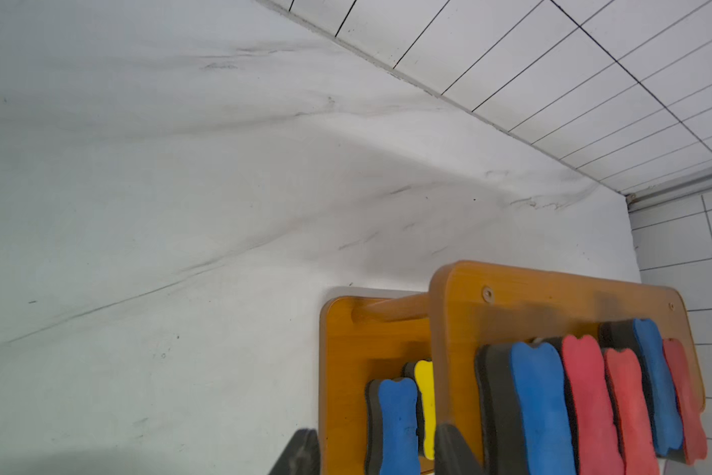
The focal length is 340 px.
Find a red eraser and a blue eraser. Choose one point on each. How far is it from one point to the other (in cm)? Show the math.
Red eraser: pixel (624, 377), depth ≈ 18.5 cm
Blue eraser: pixel (392, 468), depth ≈ 24.6 cm
Offset in the image plane ≈ 14.7 cm
Depth offset = 24.6 - 18.5 = 6.1 cm
Straight-line distance = √(offset in the image plane² + depth offset²) = √(14.7² + 6.1²) = 15.9 cm
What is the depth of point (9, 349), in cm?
17.8
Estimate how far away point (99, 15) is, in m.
0.237
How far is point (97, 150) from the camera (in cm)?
21.8
